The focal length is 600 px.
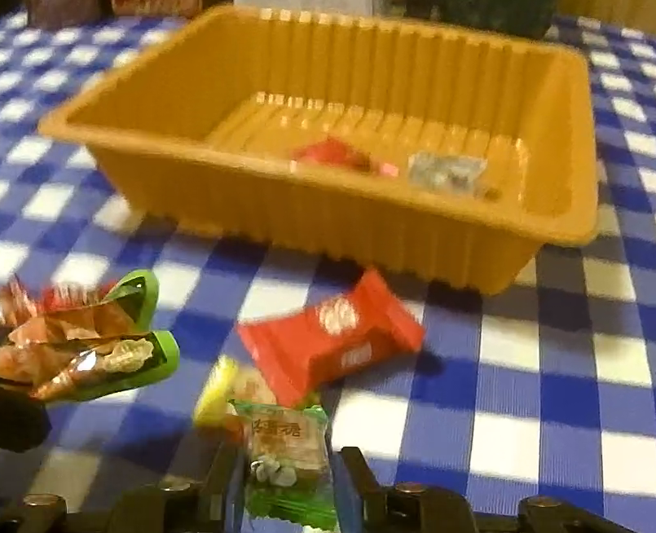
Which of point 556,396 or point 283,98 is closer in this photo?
point 556,396

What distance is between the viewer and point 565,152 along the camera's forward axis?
0.287 meters

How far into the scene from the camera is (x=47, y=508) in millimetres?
84

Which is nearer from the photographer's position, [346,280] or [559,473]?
[559,473]

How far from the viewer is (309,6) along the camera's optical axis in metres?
0.539

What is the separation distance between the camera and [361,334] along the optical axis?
23.7cm

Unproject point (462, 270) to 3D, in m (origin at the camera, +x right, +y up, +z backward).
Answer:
(0.063, -0.001, -0.279)

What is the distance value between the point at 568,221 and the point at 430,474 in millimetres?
112

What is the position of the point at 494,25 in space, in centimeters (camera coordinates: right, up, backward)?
(15.9, 22.9, -53.2)

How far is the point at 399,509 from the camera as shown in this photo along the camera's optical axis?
0.097 m

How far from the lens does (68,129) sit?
0.949 ft

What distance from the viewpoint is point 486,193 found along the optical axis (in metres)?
0.356

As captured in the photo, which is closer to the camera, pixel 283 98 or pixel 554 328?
pixel 554 328

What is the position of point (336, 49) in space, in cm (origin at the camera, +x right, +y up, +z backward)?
(0.8, 15.6, -41.9)

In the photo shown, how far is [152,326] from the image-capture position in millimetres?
273

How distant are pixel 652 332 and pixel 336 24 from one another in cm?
29.0

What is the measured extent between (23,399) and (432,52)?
341mm

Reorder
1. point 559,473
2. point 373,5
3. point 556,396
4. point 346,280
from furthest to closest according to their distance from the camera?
1. point 373,5
2. point 346,280
3. point 556,396
4. point 559,473

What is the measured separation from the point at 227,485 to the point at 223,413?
0.129 meters

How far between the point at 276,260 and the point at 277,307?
34mm

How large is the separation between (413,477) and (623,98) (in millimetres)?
412

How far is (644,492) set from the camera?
20.7 cm

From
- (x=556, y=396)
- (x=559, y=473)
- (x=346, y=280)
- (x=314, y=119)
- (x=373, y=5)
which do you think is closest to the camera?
(x=559, y=473)
